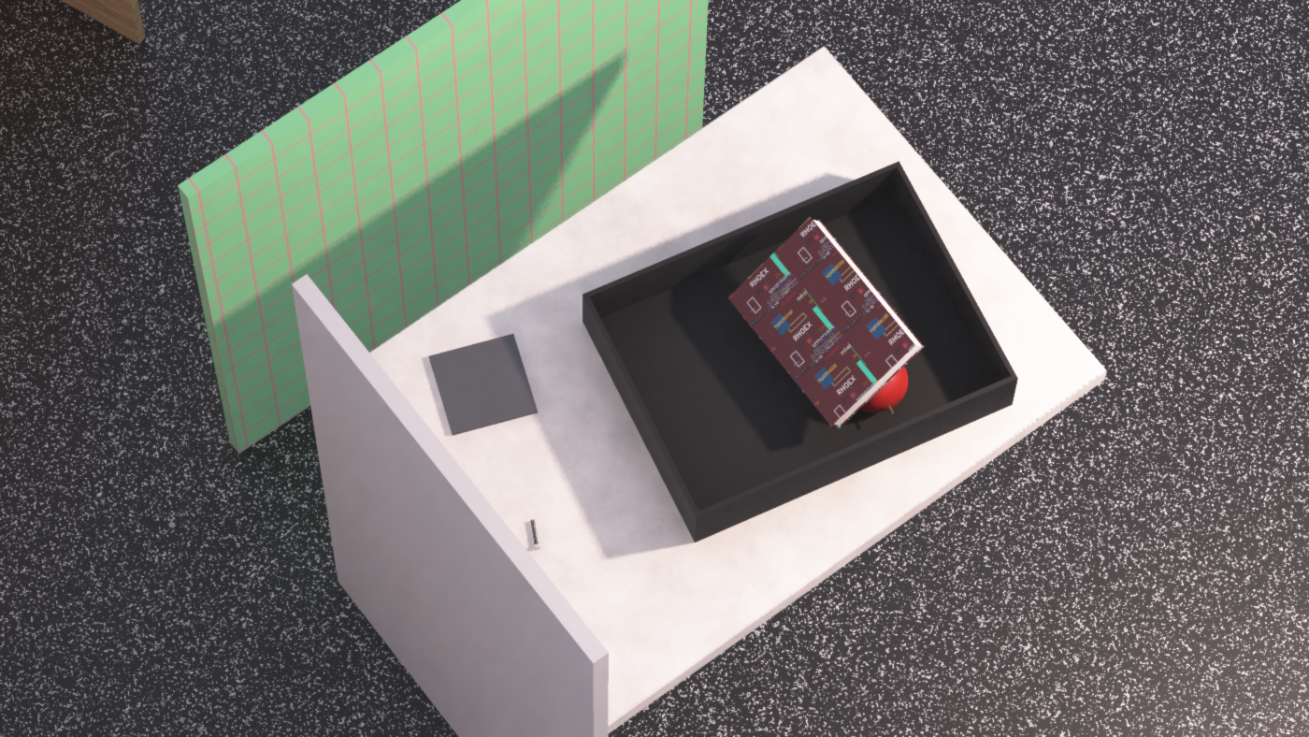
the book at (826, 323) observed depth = 4.87 m
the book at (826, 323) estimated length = 0.20 m
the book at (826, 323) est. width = 0.14 m
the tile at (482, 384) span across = 0.10 m
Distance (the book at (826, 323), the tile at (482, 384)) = 0.40 m
